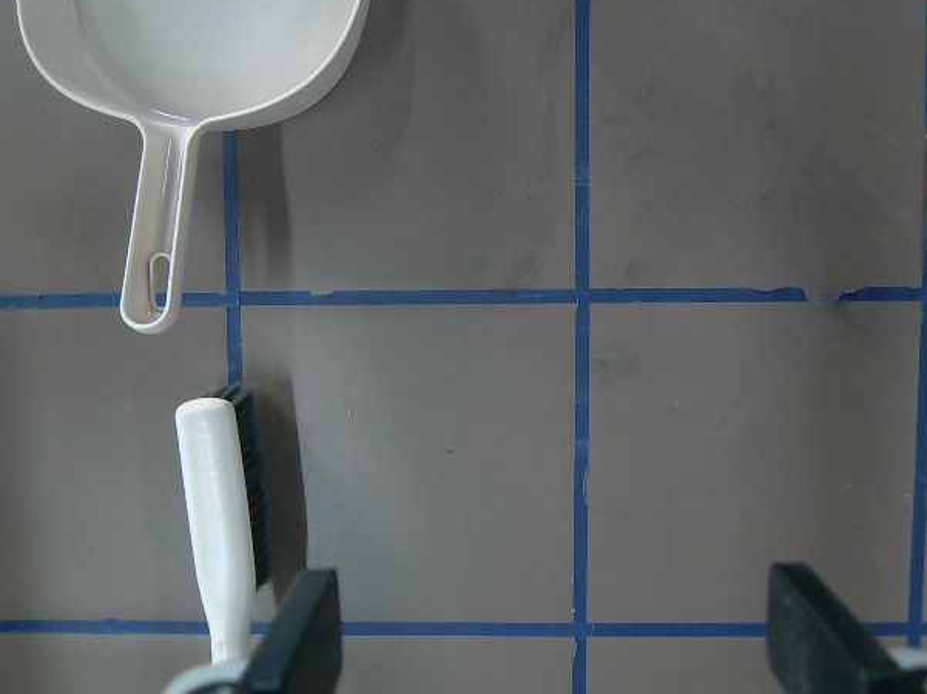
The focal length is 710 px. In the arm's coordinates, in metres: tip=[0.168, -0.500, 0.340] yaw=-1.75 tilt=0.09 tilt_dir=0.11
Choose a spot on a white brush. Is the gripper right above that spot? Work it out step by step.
White brush: at (218, 509)
Going straight down, the gripper lands at: (529, 404)
Gap right in the picture ≈ -0.201 m
Gap up in the picture ≈ -0.059 m
Picture right, in the arm's axes = (cos(yaw), sin(yaw)) = (cos(-1.75), sin(-1.75)) = (-0.178, -0.984)
Picture up, in the arm's axes = (-sin(yaw), cos(yaw)) = (0.984, -0.178)
Move = gap right × picture right + gap up × picture up = -0.201 × (-0.178, -0.984) + (-0.059) × (0.984, -0.178) = (-0.022, 0.208) m
Goal = tip + move = (0.168, -0.500) + (-0.022, 0.208) = (0.146, -0.292) m
Length of the move = √((-0.022)² + 0.208²) = 0.209 m
Lined up (within 0.02 m)? 0.209 ≥ 0.02, so no
